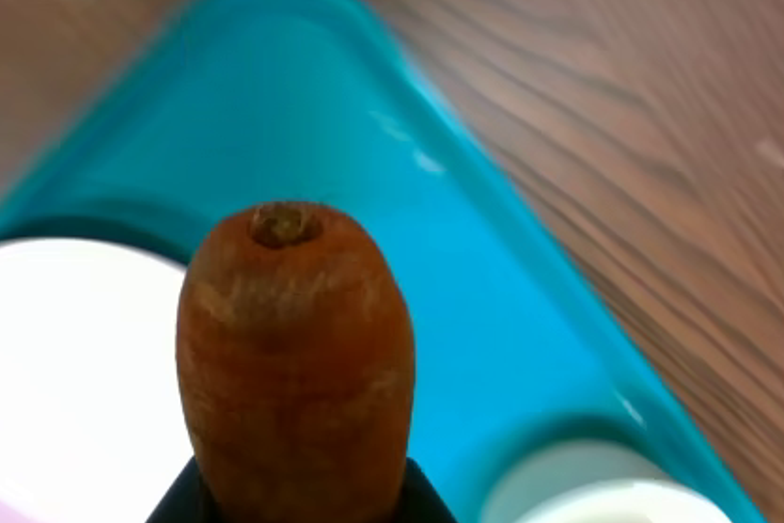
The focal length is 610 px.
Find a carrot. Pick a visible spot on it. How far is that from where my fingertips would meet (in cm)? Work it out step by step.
Where the fingertips would meet: at (296, 487), depth ≈ 9.5 cm
Carrot: at (294, 335), depth ≈ 6.8 cm
Forward = object depth - fingertip depth = 6.8 - 9.5 = -2.7 cm
Right of the fingertips ≈ 0.0 cm
Down from the fingertips ≈ -2.7 cm
Total distance = sqrt(forward^2 + right^2 + down^2) = sqrt((-2.7)^2 + 0.0^2 + (-2.7)^2) = 3.8 cm
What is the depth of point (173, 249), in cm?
26.7
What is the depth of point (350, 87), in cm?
24.0
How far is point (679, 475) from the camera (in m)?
0.315
